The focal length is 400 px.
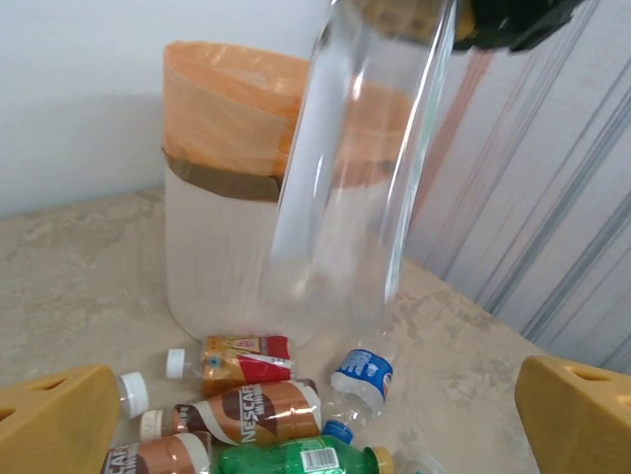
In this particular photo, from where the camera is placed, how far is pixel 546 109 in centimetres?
61.9

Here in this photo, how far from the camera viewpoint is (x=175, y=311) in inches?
19.14

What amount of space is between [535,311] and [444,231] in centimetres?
21.1

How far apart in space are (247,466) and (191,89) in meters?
0.310

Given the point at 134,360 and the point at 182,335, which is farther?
the point at 182,335

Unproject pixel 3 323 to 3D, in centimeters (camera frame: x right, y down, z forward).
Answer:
(-34.2, 9.4, 43.1)

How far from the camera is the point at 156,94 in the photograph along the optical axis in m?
0.652

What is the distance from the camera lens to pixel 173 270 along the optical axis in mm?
456

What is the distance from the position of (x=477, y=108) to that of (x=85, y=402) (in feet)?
2.404

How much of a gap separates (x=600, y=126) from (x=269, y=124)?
0.530 metres

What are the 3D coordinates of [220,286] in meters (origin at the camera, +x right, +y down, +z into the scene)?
(-0.098, 0.052, 0.416)

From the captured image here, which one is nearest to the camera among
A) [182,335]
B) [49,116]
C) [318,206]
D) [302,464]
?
[318,206]

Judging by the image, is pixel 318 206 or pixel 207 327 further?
pixel 207 327

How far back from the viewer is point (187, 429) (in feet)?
1.167

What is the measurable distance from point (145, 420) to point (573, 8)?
16.32 inches

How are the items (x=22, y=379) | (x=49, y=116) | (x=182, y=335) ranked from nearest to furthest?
(x=22, y=379) < (x=182, y=335) < (x=49, y=116)

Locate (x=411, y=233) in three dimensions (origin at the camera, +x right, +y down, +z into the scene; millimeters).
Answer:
(197, -8, 832)

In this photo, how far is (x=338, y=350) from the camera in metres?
0.528

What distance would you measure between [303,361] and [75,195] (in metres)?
0.462

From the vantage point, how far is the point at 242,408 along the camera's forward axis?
0.367 m

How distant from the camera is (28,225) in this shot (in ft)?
1.853

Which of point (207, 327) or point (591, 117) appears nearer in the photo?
point (207, 327)

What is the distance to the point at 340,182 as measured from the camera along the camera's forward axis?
0.140 m
